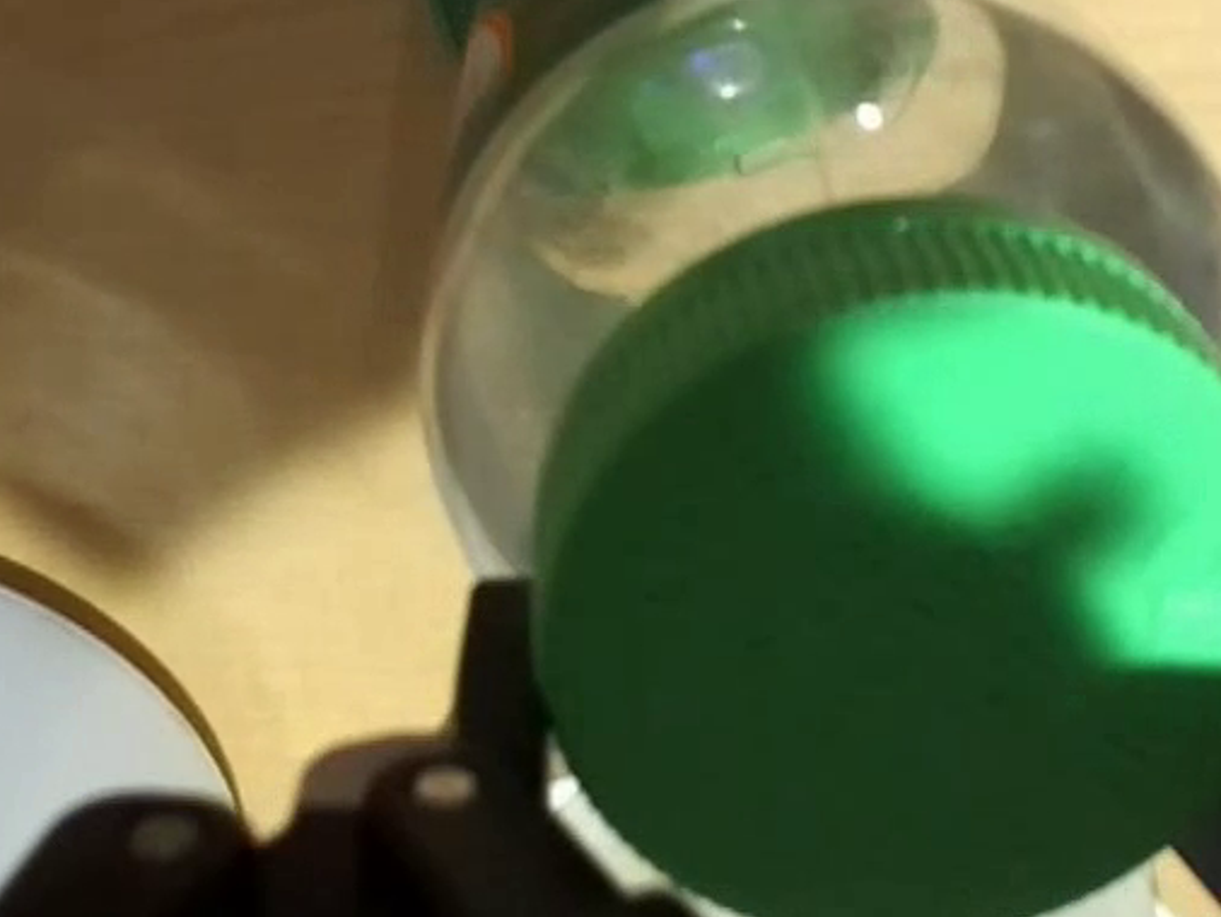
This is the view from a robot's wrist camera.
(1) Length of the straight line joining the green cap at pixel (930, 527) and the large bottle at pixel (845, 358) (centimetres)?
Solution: roughly 1.5 centimetres
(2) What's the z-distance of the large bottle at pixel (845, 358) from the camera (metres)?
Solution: roughly 0.122 metres
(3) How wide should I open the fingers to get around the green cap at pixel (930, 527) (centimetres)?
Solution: roughly 5.6 centimetres
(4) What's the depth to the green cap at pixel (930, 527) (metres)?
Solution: roughly 0.127 metres
